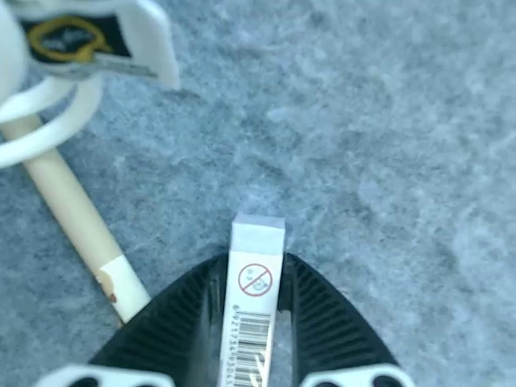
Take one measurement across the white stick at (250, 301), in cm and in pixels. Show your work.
Actual span ≈ 1.5 cm
Opposite edges: (224, 299), (277, 304)
Span in pixels = √((277 − 224)² + (304 − 299)²) = 53 px
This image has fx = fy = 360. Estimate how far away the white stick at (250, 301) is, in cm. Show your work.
Distance from the camera = focal length × actual span / span in pixels = 360 × 1.5 / 53 = 10.2 cm
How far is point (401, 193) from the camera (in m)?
0.12
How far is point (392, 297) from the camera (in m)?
0.12
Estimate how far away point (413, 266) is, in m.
0.12
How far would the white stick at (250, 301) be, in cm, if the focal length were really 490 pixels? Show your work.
Distance from the camera = focal length × actual span / span in pixels = 490 × 1.5 / 53 = 13.9 cm
